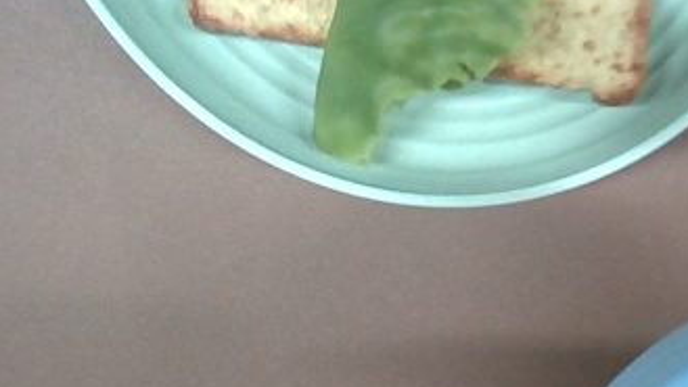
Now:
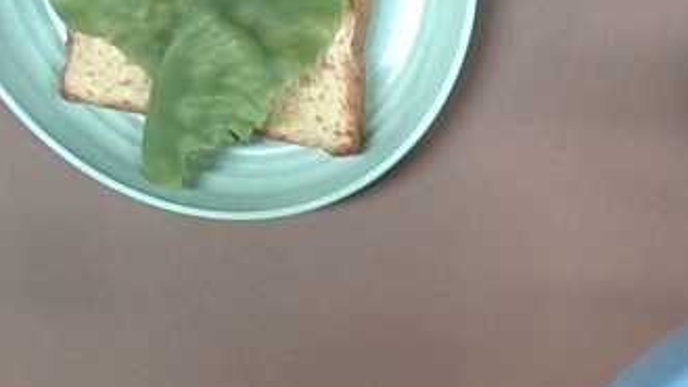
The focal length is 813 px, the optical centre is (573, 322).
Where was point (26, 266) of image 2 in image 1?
[134, 284]
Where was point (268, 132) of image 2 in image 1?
[511, 70]
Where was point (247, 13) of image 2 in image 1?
out of view
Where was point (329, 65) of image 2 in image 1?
out of view
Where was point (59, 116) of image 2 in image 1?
[186, 54]
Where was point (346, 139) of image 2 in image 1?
[629, 76]
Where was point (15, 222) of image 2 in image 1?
[119, 221]
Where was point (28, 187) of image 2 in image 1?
[137, 168]
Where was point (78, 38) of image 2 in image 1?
out of view
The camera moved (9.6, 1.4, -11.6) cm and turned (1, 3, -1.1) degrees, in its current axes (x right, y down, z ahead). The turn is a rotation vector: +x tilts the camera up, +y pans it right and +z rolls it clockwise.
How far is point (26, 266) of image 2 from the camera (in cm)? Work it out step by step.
Match in image 1: (134, 284)
Lens distortion: too large to triangulate
Depth by eye ≈ 36.1 cm
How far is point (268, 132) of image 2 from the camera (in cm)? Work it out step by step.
Match in image 1: (511, 70)
Lens distortion: small
With the camera's turn undone = (511, 70) rotated by (-1, -3, 1.1) degrees = (473, 83)
Shift in x = 473 − 268 = 205 px
Pixels from centre = 473 − 573 = -100 px
Depth = (focal length × move right − pixels from centre × move ahead) / shift = (813 × 9.6 − (-100) × (-11.6)) / 205 = (7804.8 − 1160) / 205 = 6644.8 / 205 = 32.4 cm
